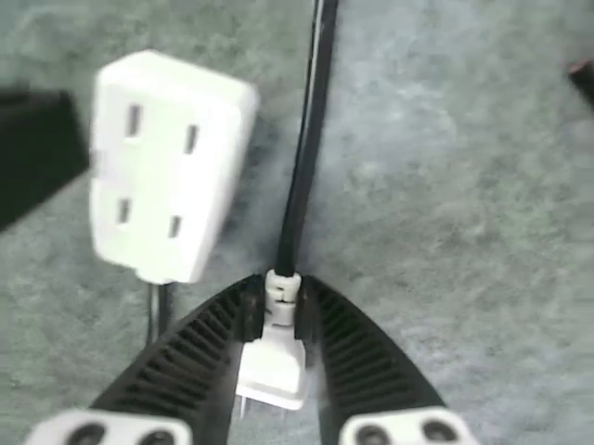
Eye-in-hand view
Looking at the white plug at (271, 364) and pixel (180, 345), the one further back is the white plug at (271, 364).
Between pixel (122, 113) and pixel (368, 281), the lens is nearest to pixel (122, 113).
Pixel (219, 389) is at a depth of 8.6 centimetres.
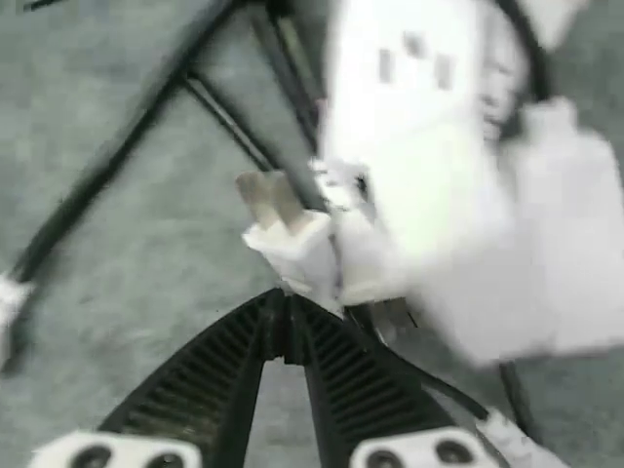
Between pixel (30, 114) and pixel (554, 397), the lens is nearest to pixel (30, 114).
Pixel (359, 94) is at a depth of 9.4 centimetres.
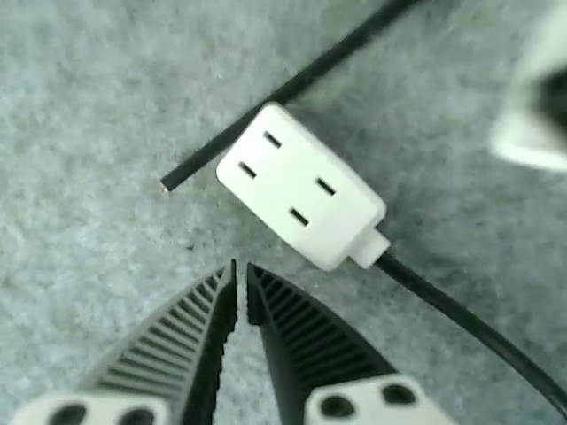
Between the grey felt tabletop at (81, 240) and pixel (524, 274), the lens is nearest to pixel (524, 274).
The white two-outlet socket block at (301, 199) is at a depth of 11.9 centimetres.
